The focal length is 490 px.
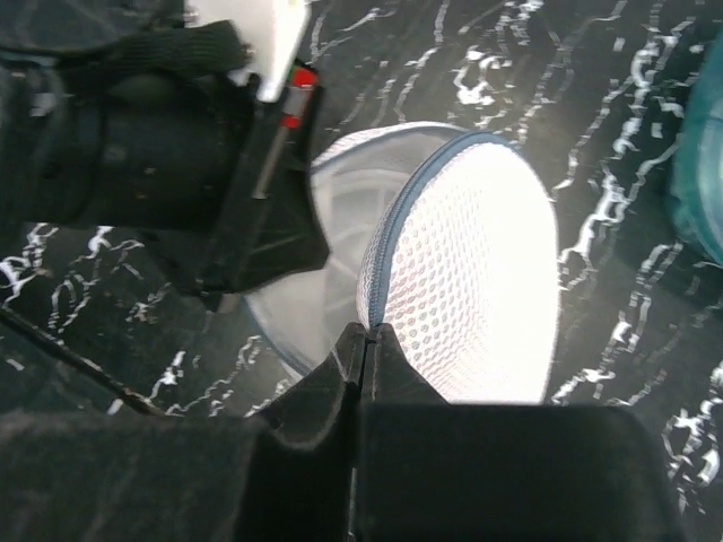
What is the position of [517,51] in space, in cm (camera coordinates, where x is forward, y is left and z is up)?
(35.0, -11.4, 16.0)

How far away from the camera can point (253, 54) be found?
160 millimetres

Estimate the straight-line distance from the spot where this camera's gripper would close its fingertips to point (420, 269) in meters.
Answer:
0.03

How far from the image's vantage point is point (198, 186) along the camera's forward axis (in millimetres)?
169

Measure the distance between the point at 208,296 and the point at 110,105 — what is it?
0.07 meters

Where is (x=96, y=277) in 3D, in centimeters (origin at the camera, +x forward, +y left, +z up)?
(35.9, 18.8, -0.5)

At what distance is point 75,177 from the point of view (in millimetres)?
142

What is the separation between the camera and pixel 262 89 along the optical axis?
15.9 cm

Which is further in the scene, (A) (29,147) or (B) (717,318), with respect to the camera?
(B) (717,318)

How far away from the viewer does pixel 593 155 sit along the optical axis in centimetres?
35.0

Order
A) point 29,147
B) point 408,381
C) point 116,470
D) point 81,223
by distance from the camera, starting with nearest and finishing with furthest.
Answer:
point 116,470
point 408,381
point 29,147
point 81,223

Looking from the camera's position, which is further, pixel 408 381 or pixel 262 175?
pixel 262 175

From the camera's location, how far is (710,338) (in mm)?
351

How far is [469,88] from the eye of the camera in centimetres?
35.1

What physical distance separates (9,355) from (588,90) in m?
0.46

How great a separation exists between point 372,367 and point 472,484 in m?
0.07

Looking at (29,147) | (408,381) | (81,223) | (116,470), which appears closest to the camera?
(116,470)

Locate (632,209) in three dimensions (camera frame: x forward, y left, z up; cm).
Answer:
(35.0, -20.1, 4.6)

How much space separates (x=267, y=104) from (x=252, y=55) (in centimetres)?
1.6

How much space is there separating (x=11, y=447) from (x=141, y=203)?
0.457ft

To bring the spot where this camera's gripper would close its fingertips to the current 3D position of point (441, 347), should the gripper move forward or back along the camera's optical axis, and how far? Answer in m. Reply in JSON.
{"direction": "forward", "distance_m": 0.028}

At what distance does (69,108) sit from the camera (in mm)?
134

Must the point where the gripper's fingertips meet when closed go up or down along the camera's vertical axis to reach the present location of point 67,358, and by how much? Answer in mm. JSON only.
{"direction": "down", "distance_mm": 44}

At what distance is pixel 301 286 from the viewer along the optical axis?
10.53 inches

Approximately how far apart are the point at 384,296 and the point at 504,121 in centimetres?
25.3

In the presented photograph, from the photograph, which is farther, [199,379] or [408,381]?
[199,379]

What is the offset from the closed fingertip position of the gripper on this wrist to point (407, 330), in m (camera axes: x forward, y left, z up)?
(0.015, -0.013, -0.001)
